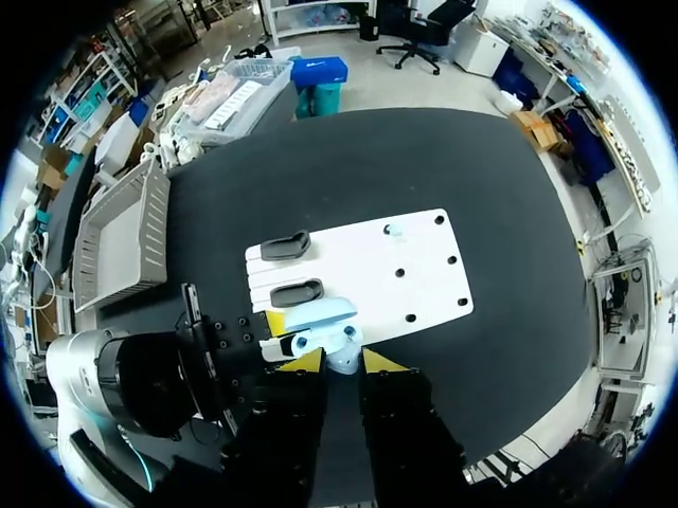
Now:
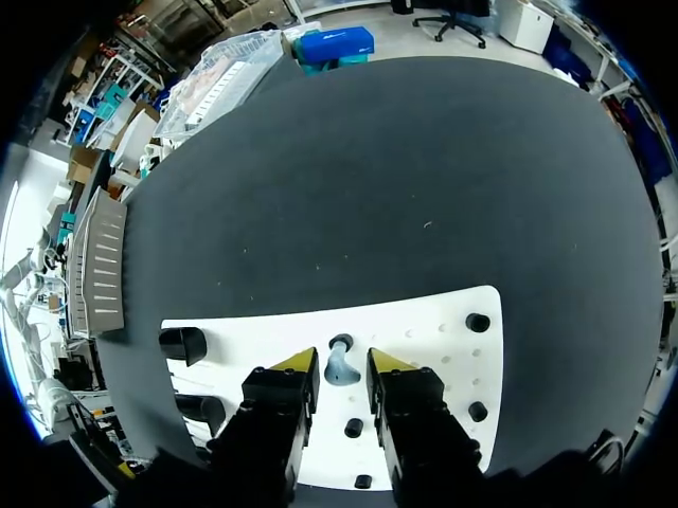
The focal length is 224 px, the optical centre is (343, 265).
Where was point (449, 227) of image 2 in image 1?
[421, 189]
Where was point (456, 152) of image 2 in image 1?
[421, 161]
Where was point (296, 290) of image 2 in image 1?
[358, 214]
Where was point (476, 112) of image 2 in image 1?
[430, 142]
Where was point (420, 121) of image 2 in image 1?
[404, 146]
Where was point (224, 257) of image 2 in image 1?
[309, 203]
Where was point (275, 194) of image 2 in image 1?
[340, 173]
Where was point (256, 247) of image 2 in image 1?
[333, 197]
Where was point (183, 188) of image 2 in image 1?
[258, 166]
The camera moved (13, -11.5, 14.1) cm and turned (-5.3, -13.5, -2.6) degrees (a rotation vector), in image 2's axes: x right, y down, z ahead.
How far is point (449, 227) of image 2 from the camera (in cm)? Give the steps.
Match in image 1: (421, 189)
Lens distortion: too large to triangulate
Depth by eye ≈ 13.1 cm
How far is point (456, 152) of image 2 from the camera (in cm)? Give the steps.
Match in image 1: (421, 161)
Lens distortion: too large to triangulate
Depth by eye ≈ 13.4 cm
